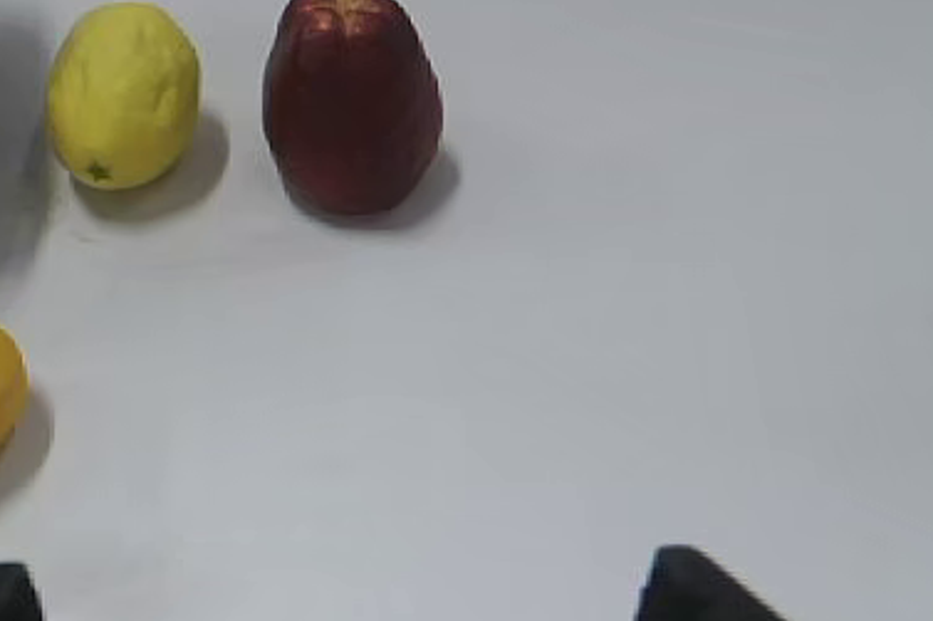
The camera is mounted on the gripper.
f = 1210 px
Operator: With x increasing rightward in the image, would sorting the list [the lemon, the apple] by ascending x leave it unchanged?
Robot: yes
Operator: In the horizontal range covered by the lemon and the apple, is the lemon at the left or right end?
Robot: left
